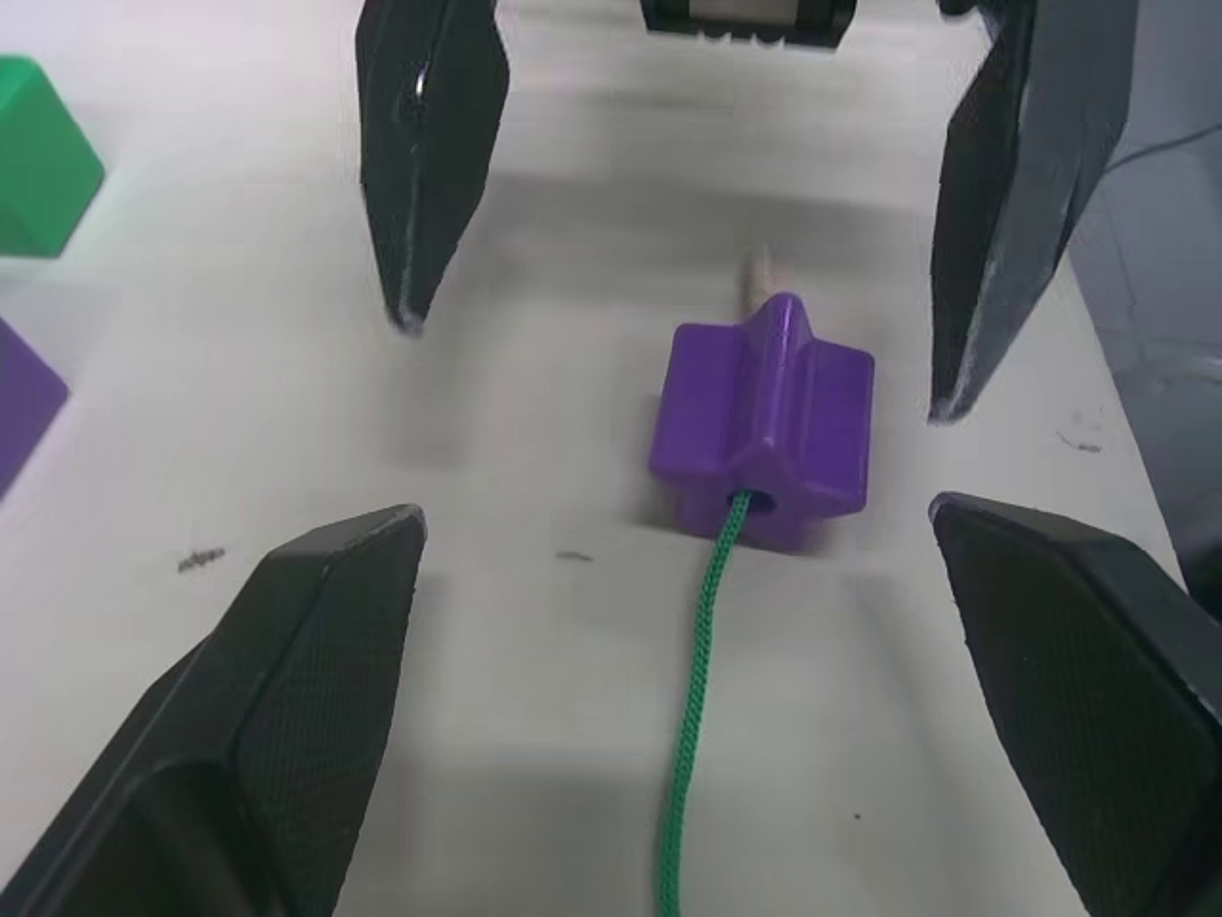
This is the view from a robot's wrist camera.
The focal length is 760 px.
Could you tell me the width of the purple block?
~3.2 cm
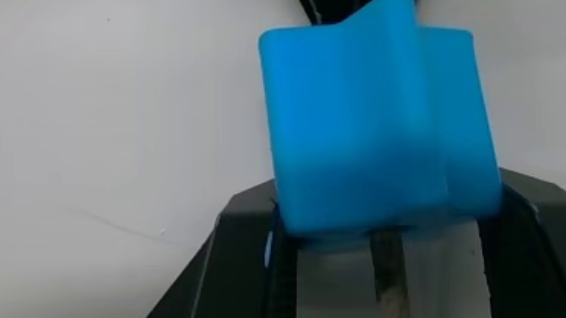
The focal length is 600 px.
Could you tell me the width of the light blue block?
~3.1 cm
